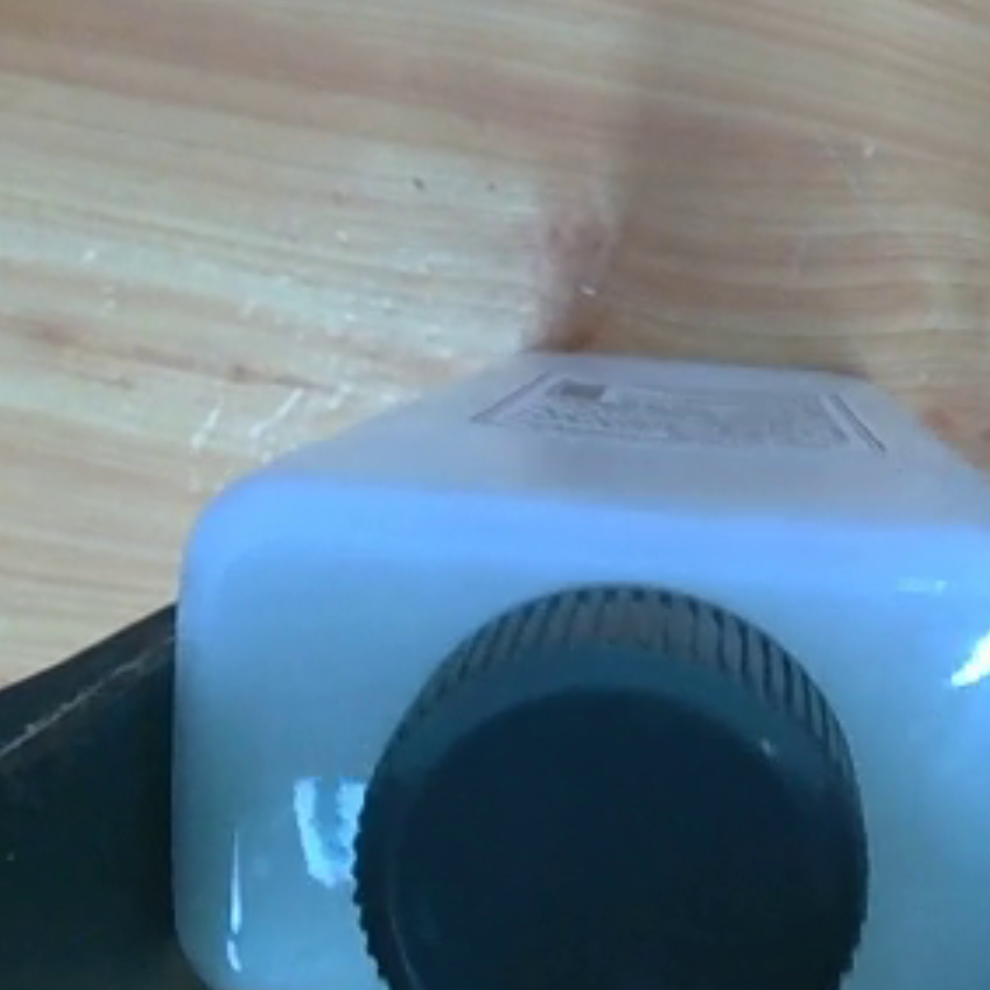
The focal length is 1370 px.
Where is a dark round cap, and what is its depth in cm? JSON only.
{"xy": [613, 834], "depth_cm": 9.2}
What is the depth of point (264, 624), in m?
0.107
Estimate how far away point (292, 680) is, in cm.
10.7
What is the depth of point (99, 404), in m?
0.268
